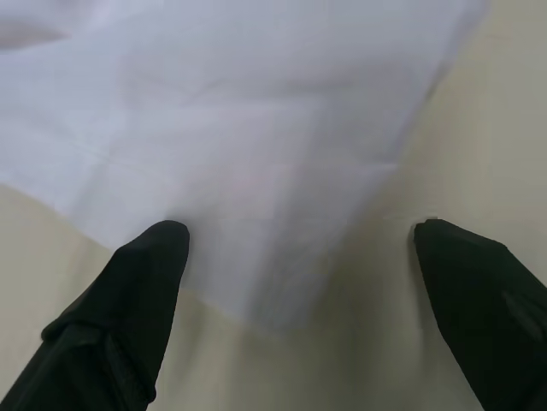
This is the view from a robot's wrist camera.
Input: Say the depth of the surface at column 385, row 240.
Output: approx. 9.9 centimetres
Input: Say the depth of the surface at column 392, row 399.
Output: approx. 9.0 centimetres
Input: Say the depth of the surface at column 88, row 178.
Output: approx. 11.7 centimetres
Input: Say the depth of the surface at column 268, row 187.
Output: approx. 10.1 centimetres
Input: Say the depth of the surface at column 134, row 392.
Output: approx. 7.3 centimetres
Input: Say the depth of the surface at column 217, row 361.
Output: approx. 9.9 centimetres
